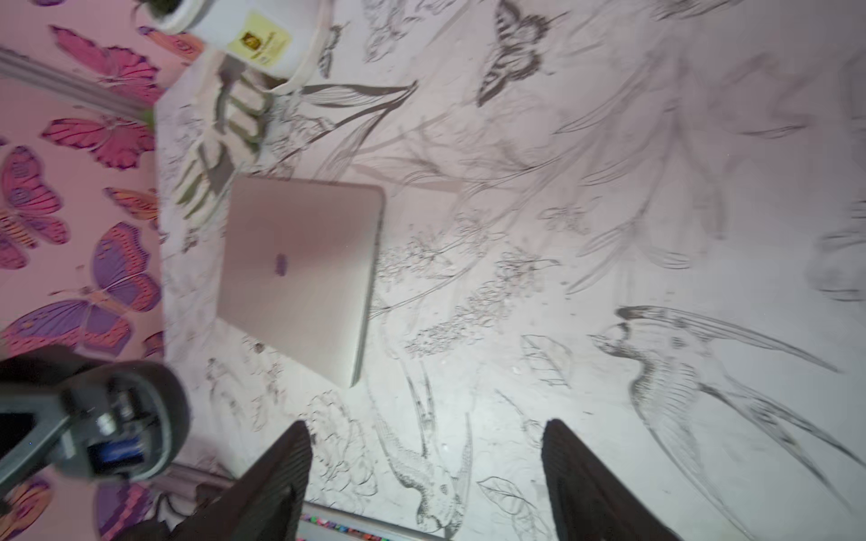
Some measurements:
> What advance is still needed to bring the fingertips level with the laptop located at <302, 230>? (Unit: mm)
~311 mm
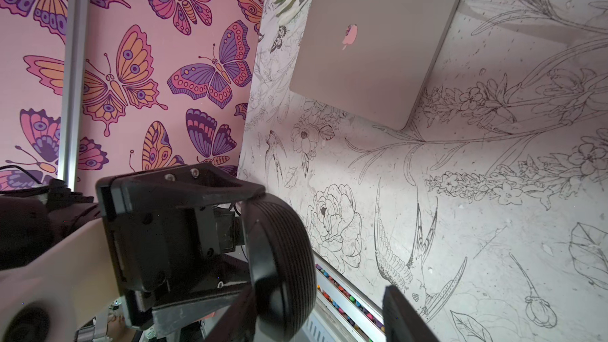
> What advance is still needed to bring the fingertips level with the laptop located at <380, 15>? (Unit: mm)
~326 mm
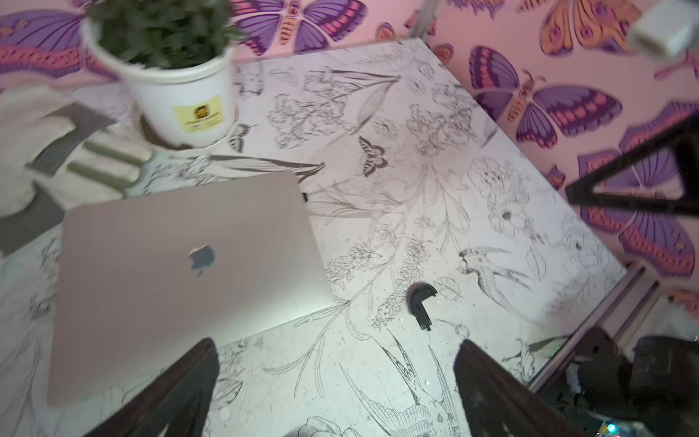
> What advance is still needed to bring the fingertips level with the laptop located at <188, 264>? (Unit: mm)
~197 mm
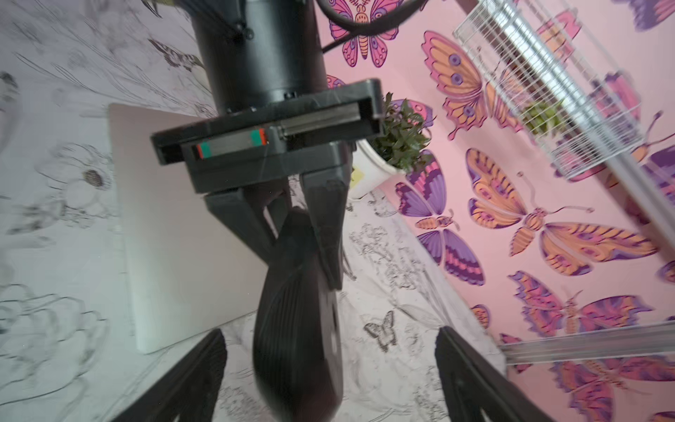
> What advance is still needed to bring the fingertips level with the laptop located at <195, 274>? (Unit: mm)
~164 mm
